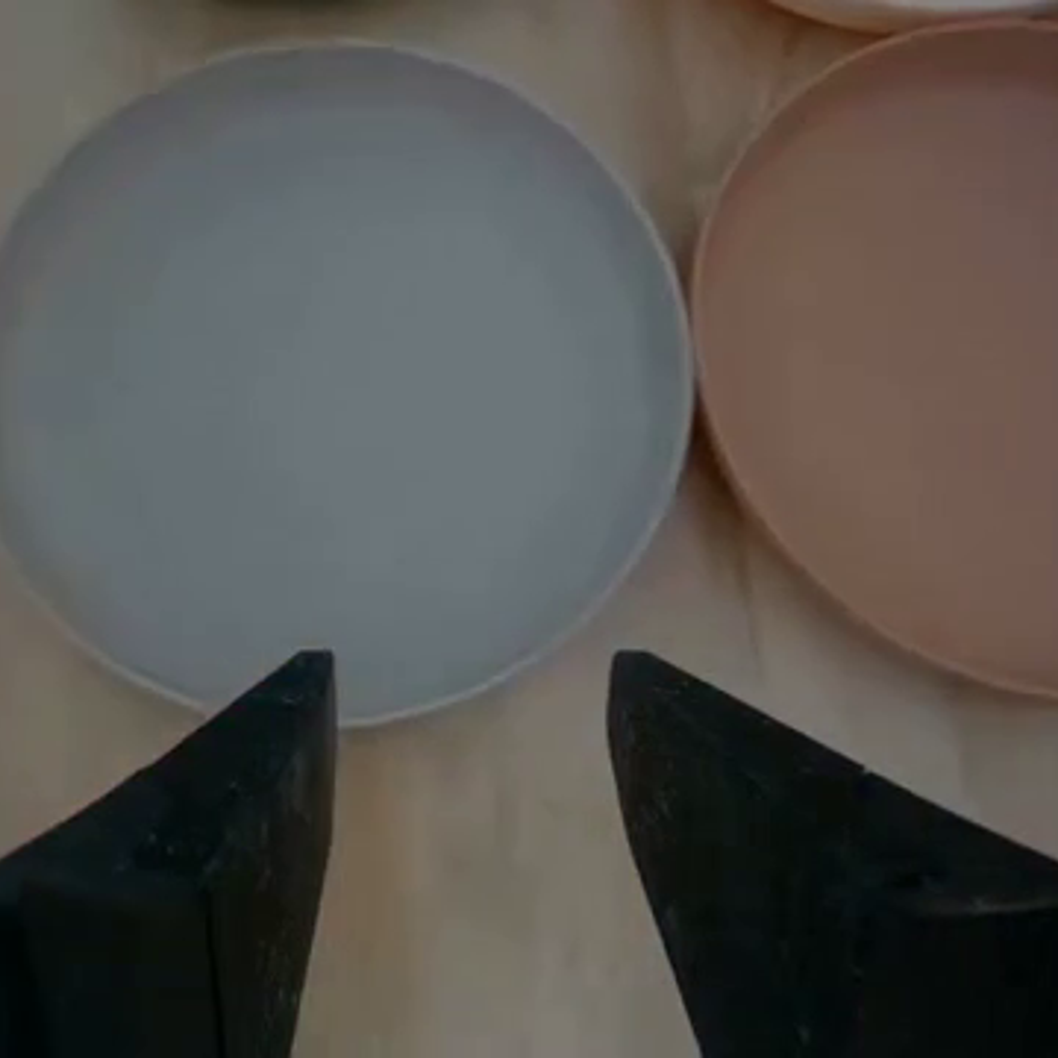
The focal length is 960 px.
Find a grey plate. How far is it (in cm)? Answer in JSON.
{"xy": [330, 365], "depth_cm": 25.8}
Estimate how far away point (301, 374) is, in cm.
25.8
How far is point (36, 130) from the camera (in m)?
0.28
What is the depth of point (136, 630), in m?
0.24
